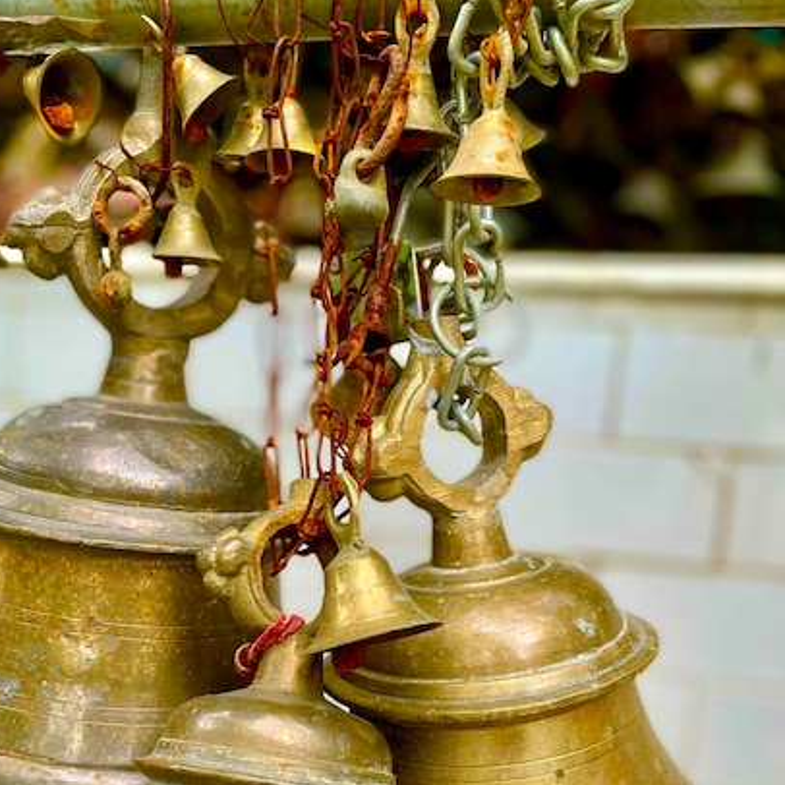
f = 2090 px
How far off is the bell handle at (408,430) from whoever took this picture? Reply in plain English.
The bell handle at (408,430) appears at a camera distance of 94.8 centimeters.

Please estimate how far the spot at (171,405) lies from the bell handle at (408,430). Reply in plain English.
Going straight from the spot at (171,405) to the bell handle at (408,430) covers 16.6 centimeters.

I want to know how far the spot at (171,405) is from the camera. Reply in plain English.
The scene depth at the spot at (171,405) is 106.4 centimeters.

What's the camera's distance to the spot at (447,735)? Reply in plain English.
Relative to the camera, the spot at (447,735) sits at a depth of 98.1 centimeters.

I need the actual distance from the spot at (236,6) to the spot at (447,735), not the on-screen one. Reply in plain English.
The estimated distance from the spot at (447,735) to the spot at (236,6) is 36.0 centimeters.

